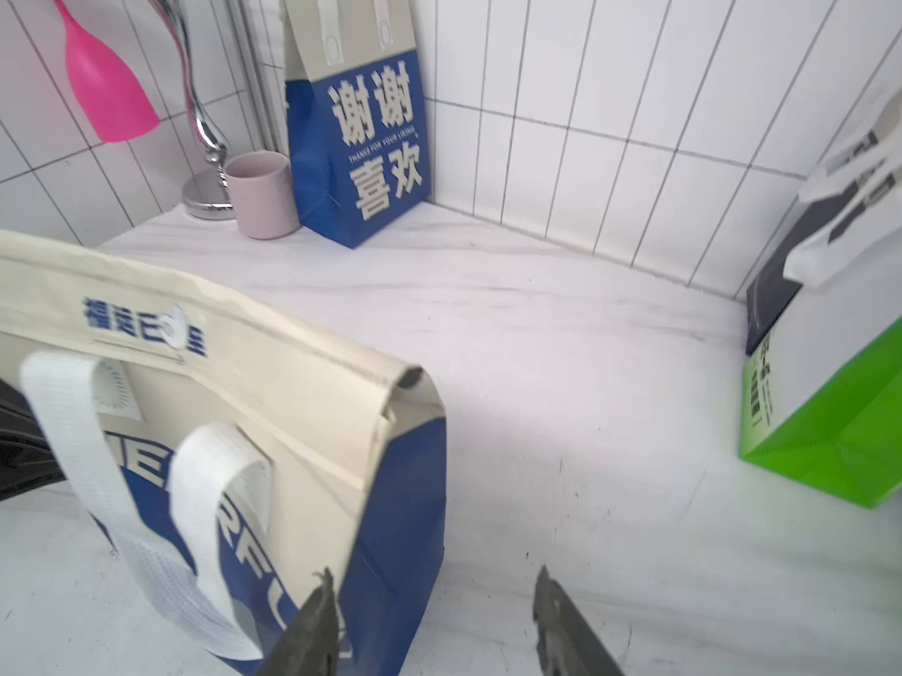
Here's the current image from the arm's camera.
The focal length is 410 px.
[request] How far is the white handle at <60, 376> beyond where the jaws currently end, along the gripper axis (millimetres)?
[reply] 66 millimetres
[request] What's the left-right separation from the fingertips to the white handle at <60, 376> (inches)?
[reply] left: 5.2 inches
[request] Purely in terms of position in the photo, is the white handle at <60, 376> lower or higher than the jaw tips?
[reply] higher
